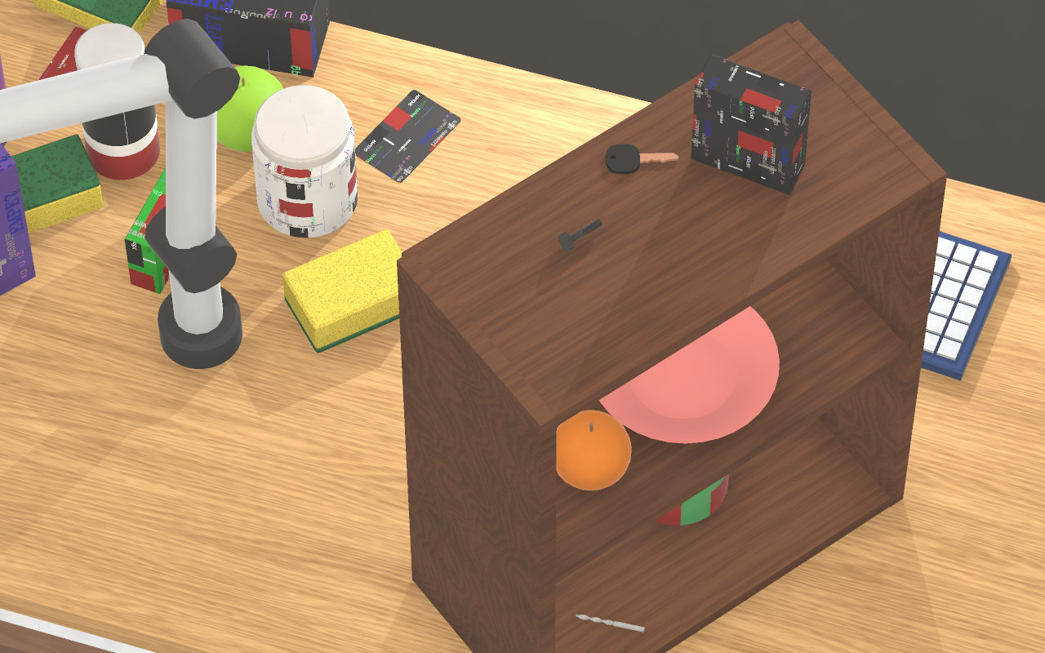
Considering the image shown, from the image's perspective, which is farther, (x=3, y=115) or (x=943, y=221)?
(x=943, y=221)

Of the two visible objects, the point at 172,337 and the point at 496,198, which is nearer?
the point at 496,198

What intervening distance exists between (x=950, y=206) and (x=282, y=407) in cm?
59.9

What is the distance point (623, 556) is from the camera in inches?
136.52

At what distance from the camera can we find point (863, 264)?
10.845 ft

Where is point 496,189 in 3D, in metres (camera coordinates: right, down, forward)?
(-0.022, -0.117, 3.685)

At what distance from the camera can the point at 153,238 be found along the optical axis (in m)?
3.482

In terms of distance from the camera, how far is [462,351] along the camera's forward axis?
3.073 metres

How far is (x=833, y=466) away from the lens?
3514mm

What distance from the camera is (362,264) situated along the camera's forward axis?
359.5 cm

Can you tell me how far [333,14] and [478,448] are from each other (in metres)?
1.229

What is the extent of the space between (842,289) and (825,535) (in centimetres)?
23.9

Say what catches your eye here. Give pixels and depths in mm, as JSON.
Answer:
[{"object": "sponge", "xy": [57, 183], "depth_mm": 3642}]

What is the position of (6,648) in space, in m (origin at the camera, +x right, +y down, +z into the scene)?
(-0.394, 0.246, 3.292)

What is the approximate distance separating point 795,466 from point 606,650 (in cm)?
23.2

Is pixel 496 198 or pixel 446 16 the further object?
pixel 446 16

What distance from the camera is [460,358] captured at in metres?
3.086

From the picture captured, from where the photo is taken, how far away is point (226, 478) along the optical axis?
138.79 inches
